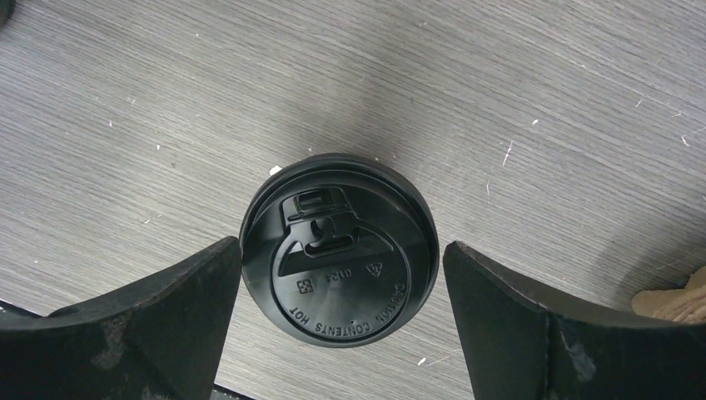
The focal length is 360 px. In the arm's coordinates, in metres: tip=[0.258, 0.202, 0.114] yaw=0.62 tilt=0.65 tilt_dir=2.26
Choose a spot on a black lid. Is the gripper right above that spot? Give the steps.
Black lid: at (339, 241)
Going straight down, the gripper lands at: (341, 248)
Offset right in the image ≈ -0.001 m
Offset up in the image ≈ 0.004 m
Image right, in the arm's axes = (cos(yaw), sin(yaw)) = (cos(0.62), sin(0.62)) = (0.814, 0.581)
Image up, in the arm's axes = (-sin(yaw), cos(yaw)) = (-0.581, 0.814)
Move = offset right × image right + offset up × image up = -0.001 × (0.814, 0.581) + 0.004 × (-0.581, 0.814) = (-0.003, 0.003) m
New position = tip + move = (0.258, 0.202) + (-0.003, 0.003) = (0.255, 0.205) m
Length of the move = √((-0.003)² + 0.003²) = 0.004 m
Lined up (within 0.02 m)? 0.004 < 0.02, so yes
